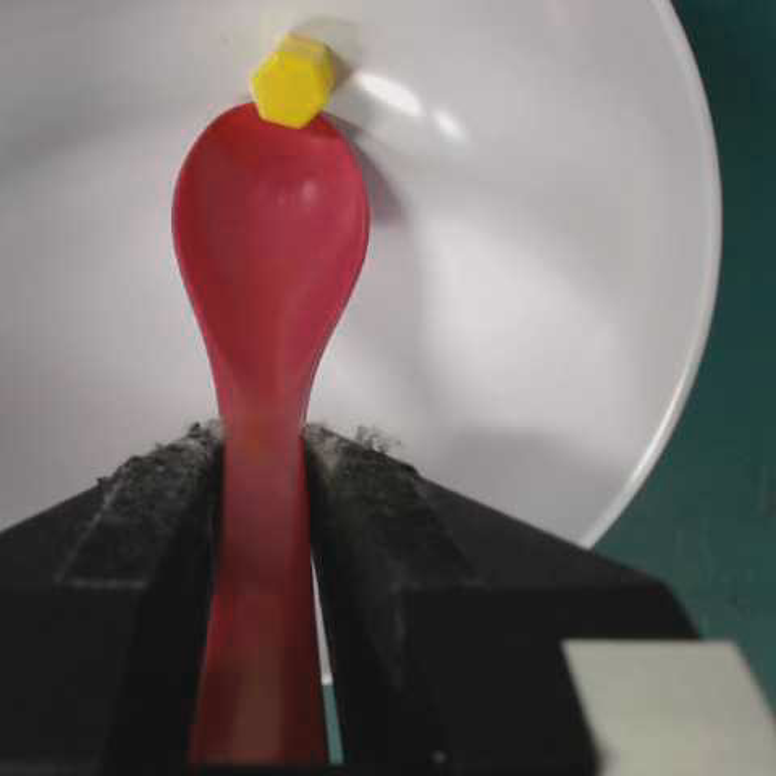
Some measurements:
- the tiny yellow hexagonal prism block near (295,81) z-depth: 202 millimeters
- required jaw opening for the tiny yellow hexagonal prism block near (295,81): 18 millimeters
